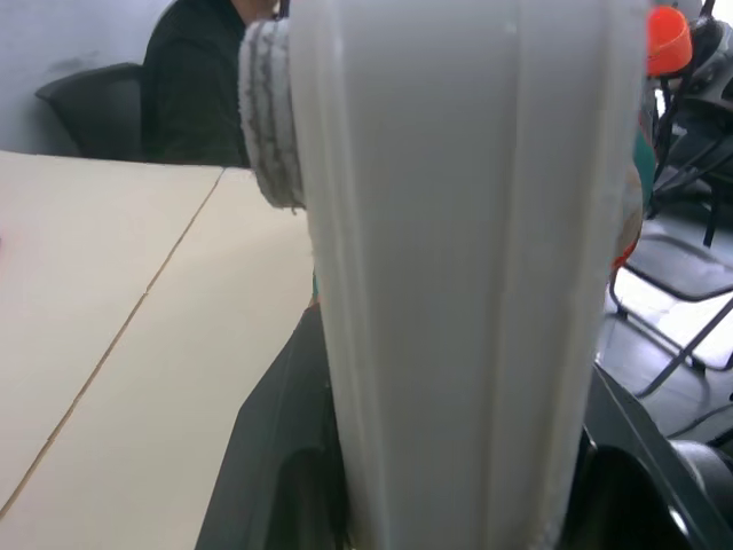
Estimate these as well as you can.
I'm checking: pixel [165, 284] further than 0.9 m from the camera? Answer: nope
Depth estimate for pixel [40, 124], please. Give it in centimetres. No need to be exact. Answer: approximately 78 cm
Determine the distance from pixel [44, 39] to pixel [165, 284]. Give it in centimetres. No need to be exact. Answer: approximately 65 cm
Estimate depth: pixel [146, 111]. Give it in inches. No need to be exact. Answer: approximately 34 in
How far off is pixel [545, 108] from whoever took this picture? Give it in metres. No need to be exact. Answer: approximately 0.05 m
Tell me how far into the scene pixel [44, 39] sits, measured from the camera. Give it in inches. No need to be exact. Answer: approximately 30 in
